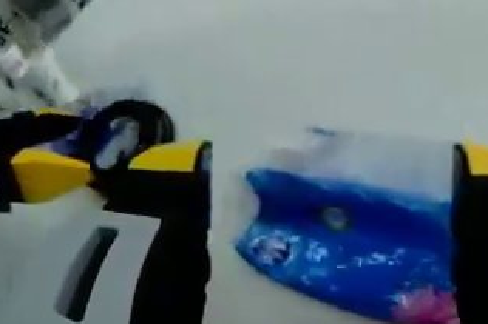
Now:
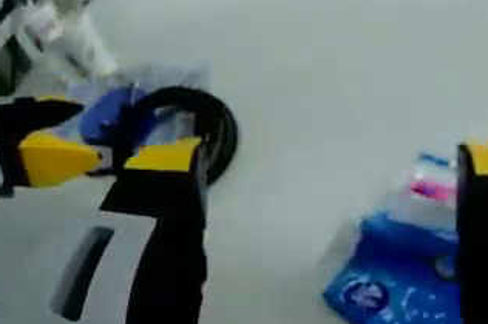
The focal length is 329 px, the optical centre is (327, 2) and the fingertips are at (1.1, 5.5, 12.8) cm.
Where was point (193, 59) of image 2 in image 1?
[140, 77]
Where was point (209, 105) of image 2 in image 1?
[150, 113]
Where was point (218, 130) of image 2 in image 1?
[156, 137]
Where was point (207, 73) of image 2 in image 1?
[149, 87]
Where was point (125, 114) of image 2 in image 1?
[86, 129]
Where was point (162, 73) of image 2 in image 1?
[115, 91]
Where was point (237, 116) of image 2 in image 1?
[175, 123]
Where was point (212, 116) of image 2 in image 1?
[151, 124]
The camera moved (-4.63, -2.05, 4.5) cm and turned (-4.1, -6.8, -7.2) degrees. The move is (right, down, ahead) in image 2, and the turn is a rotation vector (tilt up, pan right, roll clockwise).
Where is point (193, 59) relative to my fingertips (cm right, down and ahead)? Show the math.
Same point in image 1: (140, 77)
Lens distortion: too large to triangulate
Depth by eye ~ 33.2 cm
Right of the camera ~ -14.4 cm
Down from the camera ~ 6.2 cm
Offset = (right, down, depth) - fingertips = (-14.4, 6.2, 33.2) - (1.1, 5.5, 12.8) = (-15.5, 0.7, 20.4) cm
Would closing now pinch that exact spot? no
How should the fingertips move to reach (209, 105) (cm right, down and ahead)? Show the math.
Same point in image 1: (150, 113)
Lens distortion: too large to triangulate
Depth by eye ~ 23.5 cm
Right of the camera ~ -9.1 cm
Down from the camera ~ 8.0 cm
Offset = (right, down, depth) - fingertips = (-9.1, 8.0, 23.5) - (1.1, 5.5, 12.8) = (-10.2, 2.5, 10.7) cm
Would closing now pinch that exact spot? no
